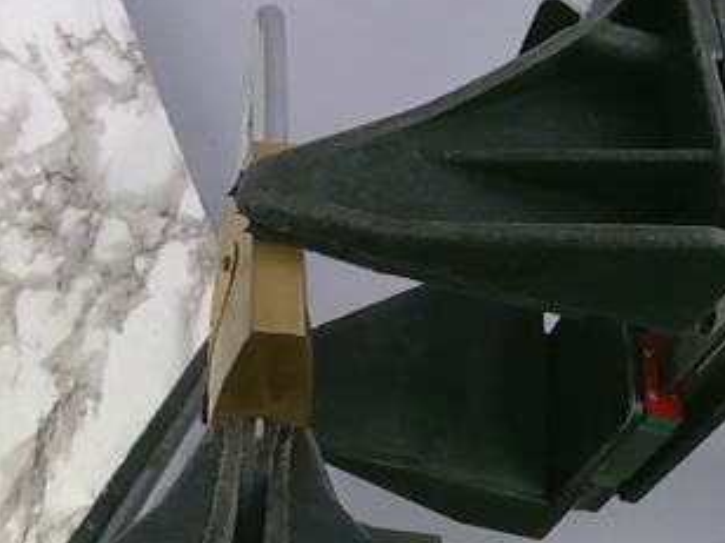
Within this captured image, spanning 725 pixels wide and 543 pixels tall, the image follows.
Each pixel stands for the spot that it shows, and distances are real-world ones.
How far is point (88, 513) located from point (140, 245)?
6.52 inches

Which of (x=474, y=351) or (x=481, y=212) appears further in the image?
(x=474, y=351)

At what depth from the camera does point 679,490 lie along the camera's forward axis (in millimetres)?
685

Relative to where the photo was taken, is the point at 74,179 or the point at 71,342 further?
the point at 74,179

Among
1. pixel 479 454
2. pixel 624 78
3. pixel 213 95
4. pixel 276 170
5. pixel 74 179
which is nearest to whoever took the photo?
pixel 276 170

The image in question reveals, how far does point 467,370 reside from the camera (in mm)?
220

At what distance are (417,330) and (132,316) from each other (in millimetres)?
303

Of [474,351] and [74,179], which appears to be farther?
[74,179]

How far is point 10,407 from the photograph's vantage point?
37.8 centimetres

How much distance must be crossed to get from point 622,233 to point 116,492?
13.94 inches

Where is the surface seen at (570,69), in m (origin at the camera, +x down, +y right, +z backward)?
(-0.039, 0.040, -0.183)

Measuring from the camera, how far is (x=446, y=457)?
0.668ft

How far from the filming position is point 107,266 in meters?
0.480

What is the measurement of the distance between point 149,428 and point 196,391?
65 millimetres

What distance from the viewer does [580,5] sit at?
258 millimetres

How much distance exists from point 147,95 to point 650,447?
0.457 m

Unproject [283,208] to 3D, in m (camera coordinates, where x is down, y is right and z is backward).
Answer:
(-0.010, -0.013, -0.146)

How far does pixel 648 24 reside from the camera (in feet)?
0.643

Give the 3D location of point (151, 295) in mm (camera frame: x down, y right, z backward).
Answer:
(14, -120, -519)

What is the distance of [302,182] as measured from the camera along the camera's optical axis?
15.0 cm

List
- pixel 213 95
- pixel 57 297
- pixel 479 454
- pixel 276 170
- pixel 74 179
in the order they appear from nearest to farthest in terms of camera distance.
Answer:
pixel 276 170
pixel 479 454
pixel 57 297
pixel 74 179
pixel 213 95

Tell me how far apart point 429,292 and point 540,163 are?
0.251ft

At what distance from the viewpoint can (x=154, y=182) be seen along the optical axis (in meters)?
0.555
